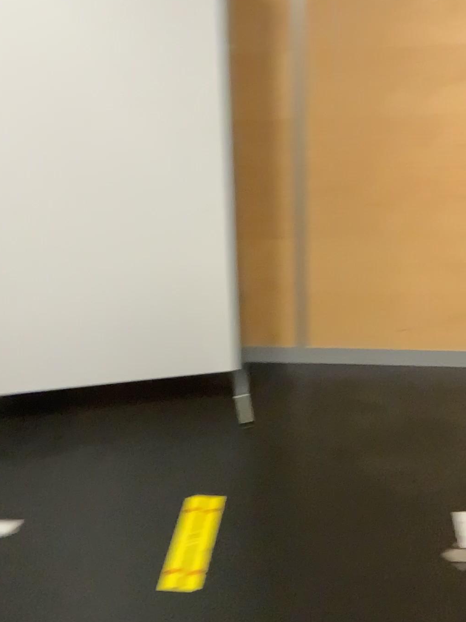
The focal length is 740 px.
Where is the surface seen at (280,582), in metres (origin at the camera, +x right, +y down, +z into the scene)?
(0.13, 0.73, 2.05)

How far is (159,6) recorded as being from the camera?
2.38m

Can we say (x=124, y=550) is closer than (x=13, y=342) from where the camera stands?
Yes

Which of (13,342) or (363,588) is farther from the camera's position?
(13,342)

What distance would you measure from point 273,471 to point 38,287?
3.49ft

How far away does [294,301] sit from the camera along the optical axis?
318 cm

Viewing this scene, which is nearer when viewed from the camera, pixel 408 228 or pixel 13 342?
pixel 13 342

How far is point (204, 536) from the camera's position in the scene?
7.30 feet

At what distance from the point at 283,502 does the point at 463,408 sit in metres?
0.87

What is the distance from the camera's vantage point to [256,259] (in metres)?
3.07

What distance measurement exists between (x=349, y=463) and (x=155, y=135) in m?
1.31

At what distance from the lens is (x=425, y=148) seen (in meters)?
2.85

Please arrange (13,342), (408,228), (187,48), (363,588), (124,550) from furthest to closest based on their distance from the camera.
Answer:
(408,228) > (13,342) > (187,48) > (124,550) > (363,588)

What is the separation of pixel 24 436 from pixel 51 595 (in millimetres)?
854

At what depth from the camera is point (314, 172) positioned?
9.66 feet

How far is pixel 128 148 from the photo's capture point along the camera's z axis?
8.37 feet

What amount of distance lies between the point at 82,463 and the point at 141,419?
34 cm

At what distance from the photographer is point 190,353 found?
2.91 metres

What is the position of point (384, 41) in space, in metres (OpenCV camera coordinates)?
(0.57, -1.02, 2.71)

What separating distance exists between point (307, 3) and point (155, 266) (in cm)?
114

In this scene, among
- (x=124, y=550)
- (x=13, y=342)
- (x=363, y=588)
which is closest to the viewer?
(x=363, y=588)

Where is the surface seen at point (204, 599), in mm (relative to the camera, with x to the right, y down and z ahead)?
(-75, 752, 2007)

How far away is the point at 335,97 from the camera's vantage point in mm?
2821
